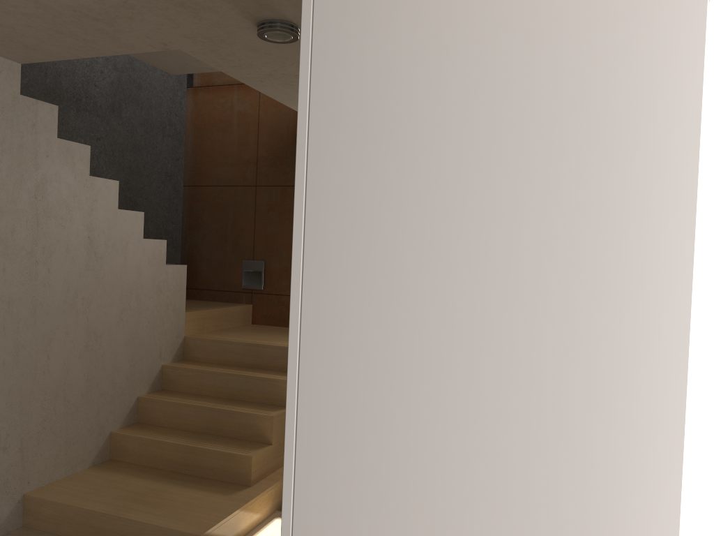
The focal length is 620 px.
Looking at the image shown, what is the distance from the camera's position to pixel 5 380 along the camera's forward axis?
128 inches

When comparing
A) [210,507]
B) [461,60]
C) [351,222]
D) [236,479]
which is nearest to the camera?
[461,60]

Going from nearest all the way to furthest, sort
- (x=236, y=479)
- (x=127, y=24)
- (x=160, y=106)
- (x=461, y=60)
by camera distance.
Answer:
(x=461, y=60)
(x=127, y=24)
(x=236, y=479)
(x=160, y=106)

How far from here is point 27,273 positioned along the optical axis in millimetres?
3358

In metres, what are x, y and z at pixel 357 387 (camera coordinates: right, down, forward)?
(0.00, 0.19, 1.00)

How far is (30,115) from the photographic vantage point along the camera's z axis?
3328 millimetres

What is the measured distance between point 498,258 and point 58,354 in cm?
333

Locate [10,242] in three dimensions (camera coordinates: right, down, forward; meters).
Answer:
(-1.82, -0.13, 3.25)

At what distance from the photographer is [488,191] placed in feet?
3.03

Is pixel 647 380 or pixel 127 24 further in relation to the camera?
pixel 127 24

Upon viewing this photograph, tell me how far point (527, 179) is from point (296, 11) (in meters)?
1.79

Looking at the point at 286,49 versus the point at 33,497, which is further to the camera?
the point at 33,497

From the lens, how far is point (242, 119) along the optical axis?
5657 millimetres

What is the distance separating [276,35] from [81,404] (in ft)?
8.33

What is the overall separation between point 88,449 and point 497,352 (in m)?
3.61

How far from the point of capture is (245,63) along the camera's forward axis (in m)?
3.08

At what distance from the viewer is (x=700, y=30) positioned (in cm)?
83

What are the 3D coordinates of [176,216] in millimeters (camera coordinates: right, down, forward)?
(-1697, -489, 5820)

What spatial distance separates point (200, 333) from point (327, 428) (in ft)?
13.2

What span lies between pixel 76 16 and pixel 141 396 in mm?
2586

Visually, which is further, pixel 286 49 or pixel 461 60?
pixel 286 49

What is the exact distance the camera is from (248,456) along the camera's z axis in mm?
3647

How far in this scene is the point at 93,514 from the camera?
127 inches
